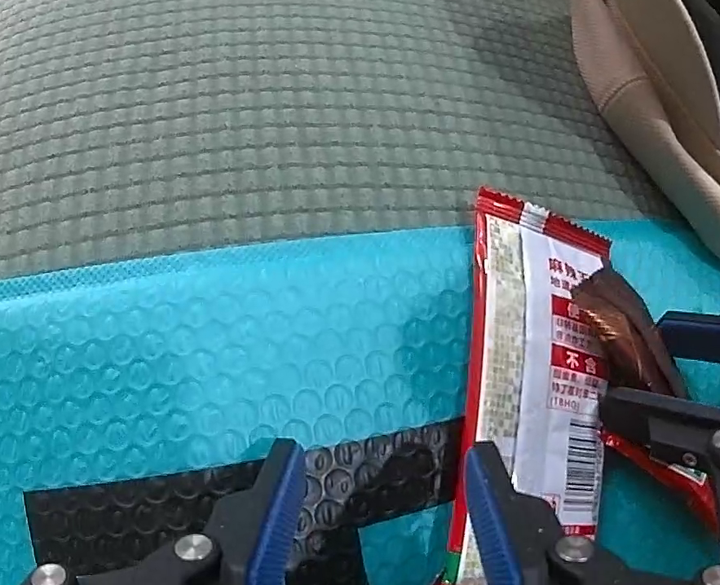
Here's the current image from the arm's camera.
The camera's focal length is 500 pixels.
Operator: What's the camera depth reading for pixel column 364, row 200? Measure in inches.
Robot: 6.3 inches
Operator: Tell me which of the teal bubble mailer @ column 117, row 363 and pixel column 229, row 79 is more distant from the lens.
Robot: pixel column 229, row 79
Operator: What is the direct line distance between the long white-and-red packet @ column 532, row 381 and the teal bubble mailer @ column 117, row 363? Measure in inches.
Robot: 4.8 inches
Operator: From the camera, how far is the long white-and-red packet @ column 532, row 381? Measure in inches.
Robot: 5.8 inches
Operator: Please tell me the depth of pixel column 18, row 14 as seen from the camera. Measure in inches.
Robot: 6.2 inches
Operator: I'd like the distance from the camera to pixel column 688, row 503. Measure in inches.
Robot: 5.7 inches
